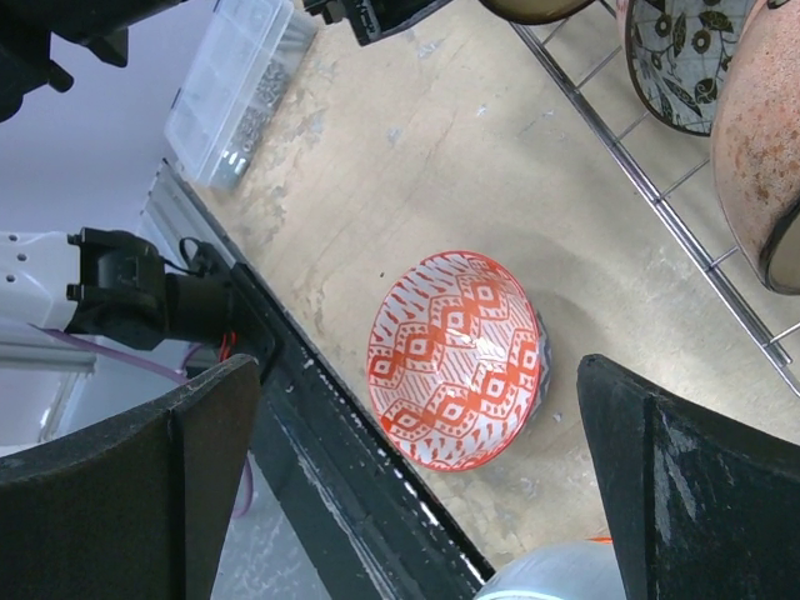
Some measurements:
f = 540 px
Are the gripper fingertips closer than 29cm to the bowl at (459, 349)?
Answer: Yes.
